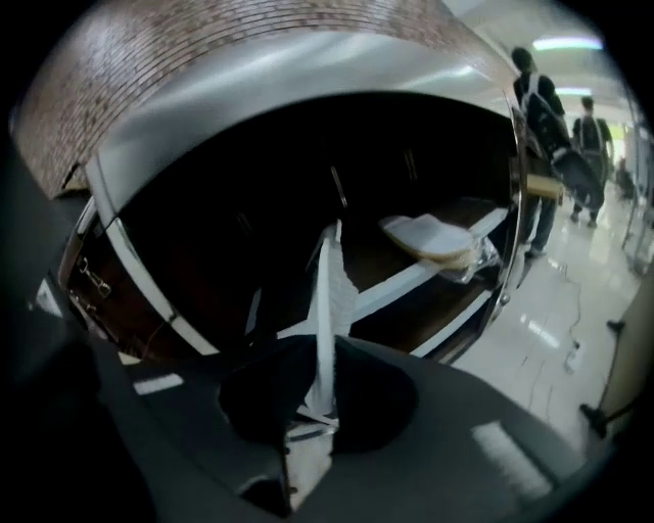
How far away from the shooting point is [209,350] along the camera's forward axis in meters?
0.146

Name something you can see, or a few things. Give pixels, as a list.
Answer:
- thin white slipper [330,282]

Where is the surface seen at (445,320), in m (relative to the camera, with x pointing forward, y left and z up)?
(0.403, -0.375, -0.190)

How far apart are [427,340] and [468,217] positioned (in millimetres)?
362

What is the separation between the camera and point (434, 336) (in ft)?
1.243

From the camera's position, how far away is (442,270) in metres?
0.205

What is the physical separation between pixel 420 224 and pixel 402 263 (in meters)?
0.100

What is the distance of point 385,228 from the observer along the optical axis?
357 mm

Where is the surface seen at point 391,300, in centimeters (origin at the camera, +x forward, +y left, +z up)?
(22.8, -10.1, -6.3)

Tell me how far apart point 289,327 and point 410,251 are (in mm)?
237

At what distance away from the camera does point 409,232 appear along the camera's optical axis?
0.282 metres

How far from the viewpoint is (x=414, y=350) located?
0.373 metres

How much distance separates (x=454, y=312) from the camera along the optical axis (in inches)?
16.07

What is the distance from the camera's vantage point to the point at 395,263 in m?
0.265
